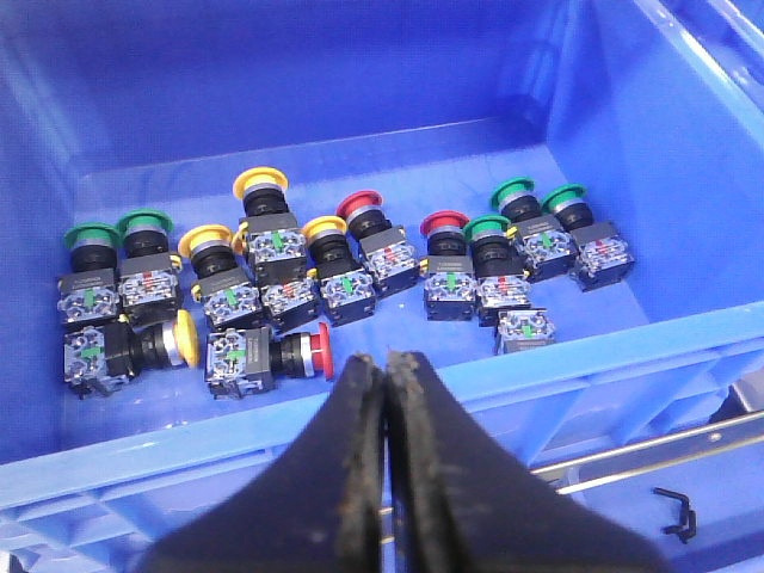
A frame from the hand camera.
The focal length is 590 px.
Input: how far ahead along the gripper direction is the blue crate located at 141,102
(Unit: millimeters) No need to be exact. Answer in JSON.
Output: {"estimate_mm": 354}
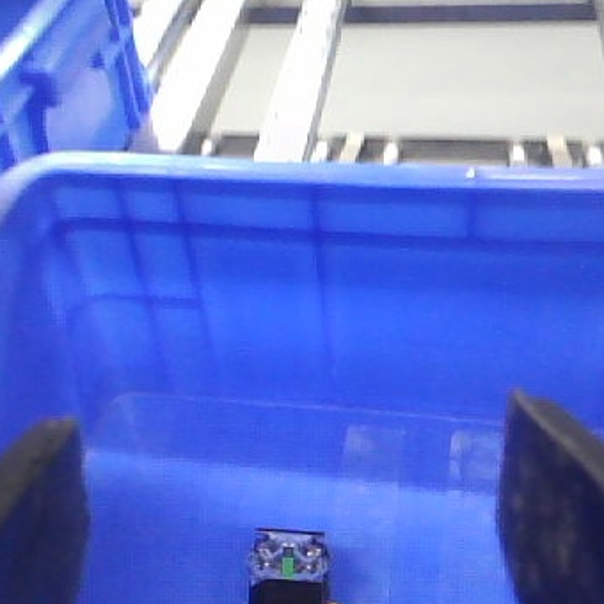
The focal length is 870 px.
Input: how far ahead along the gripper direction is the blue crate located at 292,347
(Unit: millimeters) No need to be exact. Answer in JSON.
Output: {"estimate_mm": 301}
